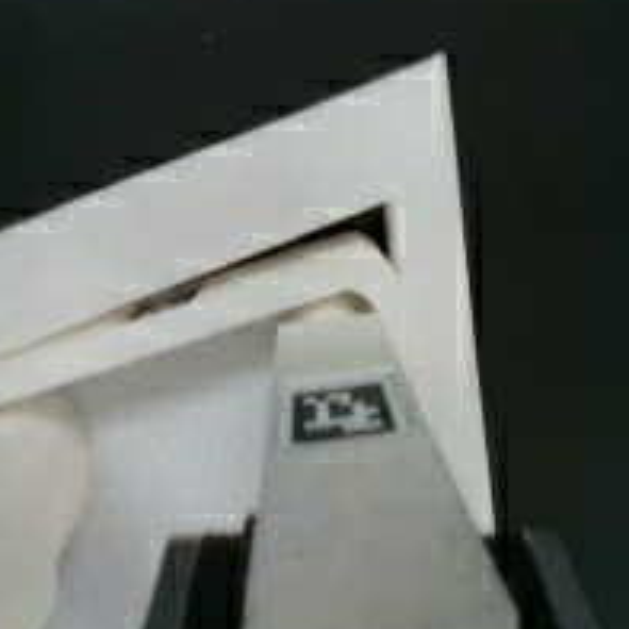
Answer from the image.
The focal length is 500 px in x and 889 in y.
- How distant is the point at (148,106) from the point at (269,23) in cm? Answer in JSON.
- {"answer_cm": 4.5}
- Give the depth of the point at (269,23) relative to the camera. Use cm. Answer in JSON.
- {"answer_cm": 17.3}
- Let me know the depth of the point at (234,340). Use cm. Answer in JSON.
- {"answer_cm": 18.1}
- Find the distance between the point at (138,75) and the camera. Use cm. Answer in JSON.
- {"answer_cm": 17.5}
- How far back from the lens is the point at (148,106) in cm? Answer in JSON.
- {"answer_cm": 17.6}
